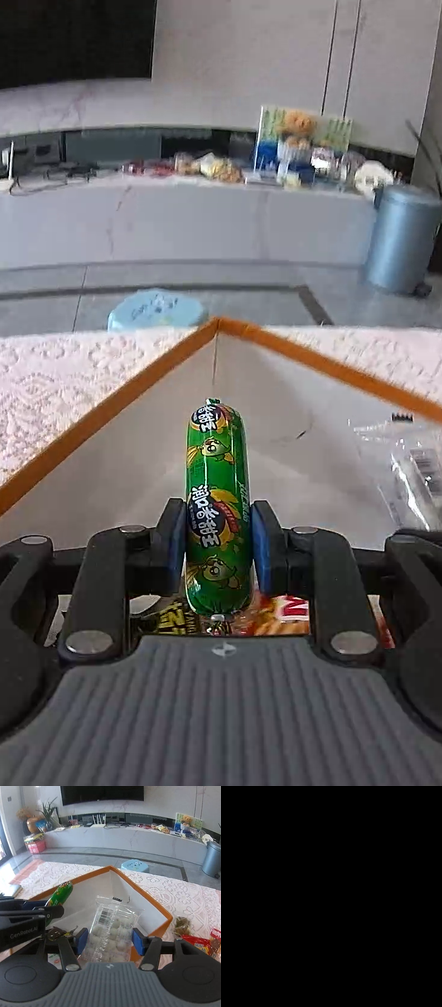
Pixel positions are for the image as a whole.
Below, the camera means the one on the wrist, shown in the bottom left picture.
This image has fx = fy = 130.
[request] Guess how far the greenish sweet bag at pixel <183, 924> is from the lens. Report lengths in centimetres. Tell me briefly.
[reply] The distance between the lens and the greenish sweet bag at pixel <183, 924> is 27.8 cm.
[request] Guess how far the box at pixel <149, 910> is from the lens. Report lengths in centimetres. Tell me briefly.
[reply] The distance between the lens and the box at pixel <149, 910> is 25.9 cm.
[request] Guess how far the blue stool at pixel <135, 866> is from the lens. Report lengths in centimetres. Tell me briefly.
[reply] The distance between the lens and the blue stool at pixel <135, 866> is 101.5 cm.
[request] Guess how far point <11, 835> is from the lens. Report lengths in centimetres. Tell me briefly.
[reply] The distance between the lens and point <11, 835> is 174.9 cm.
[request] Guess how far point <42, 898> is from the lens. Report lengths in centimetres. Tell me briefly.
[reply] The distance between the lens and point <42, 898> is 26.8 cm.
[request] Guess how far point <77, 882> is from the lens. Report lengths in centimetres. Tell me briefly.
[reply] The distance between the lens and point <77, 882> is 30.2 cm.
